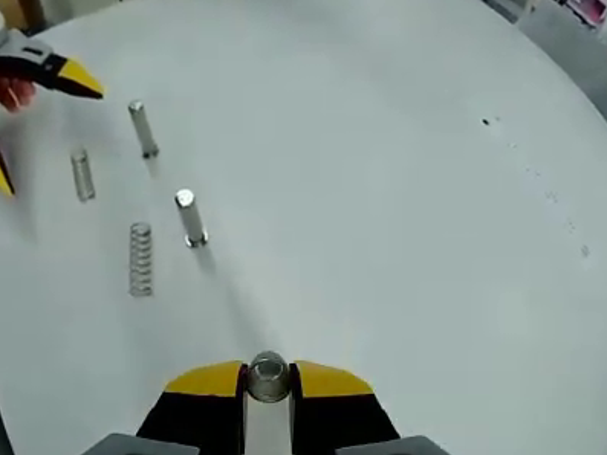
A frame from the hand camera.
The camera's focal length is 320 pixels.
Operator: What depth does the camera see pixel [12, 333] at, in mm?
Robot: 163mm
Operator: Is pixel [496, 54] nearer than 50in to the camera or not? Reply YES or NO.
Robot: YES
